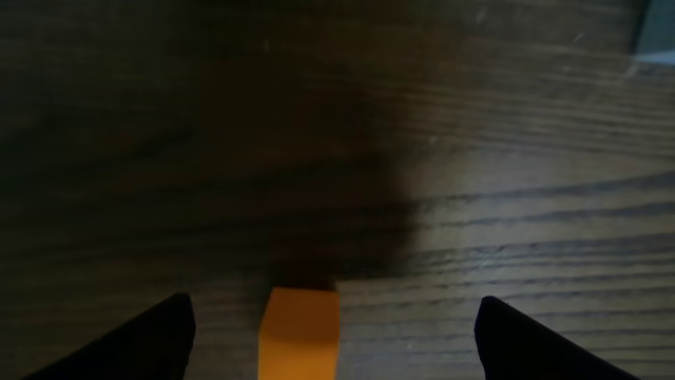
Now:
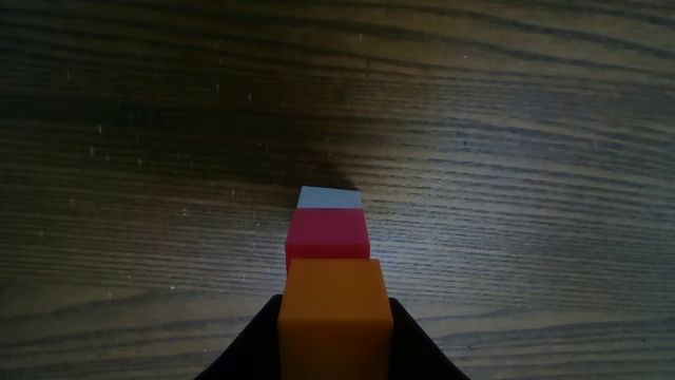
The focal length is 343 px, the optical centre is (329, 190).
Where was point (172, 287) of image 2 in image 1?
[434, 142]
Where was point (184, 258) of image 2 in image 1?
[462, 93]
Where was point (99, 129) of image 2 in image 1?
out of view
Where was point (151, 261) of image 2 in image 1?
[415, 97]
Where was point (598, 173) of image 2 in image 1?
out of view
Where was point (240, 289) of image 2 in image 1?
[528, 147]
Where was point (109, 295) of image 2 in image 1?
[341, 153]
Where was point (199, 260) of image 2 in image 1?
[483, 97]
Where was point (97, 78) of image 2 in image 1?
out of view
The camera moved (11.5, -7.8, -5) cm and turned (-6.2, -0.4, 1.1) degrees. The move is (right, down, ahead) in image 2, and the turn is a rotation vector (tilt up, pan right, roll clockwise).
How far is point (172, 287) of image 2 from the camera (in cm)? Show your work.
Match in image 1: (434, 142)
Lens distortion: small
Corrected for the turn = (434, 142) rotated by (6.2, 0.4, -1.1) degrees = (438, 101)
Parallax in x = 438 - 172 = 266 px
Pixels from centre = 438 - 329 = 109 px
Depth = (focal length * move right - pixels from centre * move ahead) / parallax = (343 * 11.5 - 109 * (-5)) / 266 = (3944.5 - (-545)) / 266 = 4489.5 / 266 = 16.9 cm
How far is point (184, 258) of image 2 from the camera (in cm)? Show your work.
Match in image 1: (462, 93)
Lens distortion: small
Corrected for the turn = (462, 93) rotated by (6.2, 0.4, -1.1) degrees = (468, 48)
Parallax in x = 468 - 184 = 284 px
Pixels from centre = 468 - 329 = 139 px
Depth = (focal length * move right - pixels from centre * move ahead) / parallax = (343 * 11.5 - 139 * (-5)) / 284 = (3944.5 - (-695)) / 284 = 4639.5 / 284 = 16.3 cm
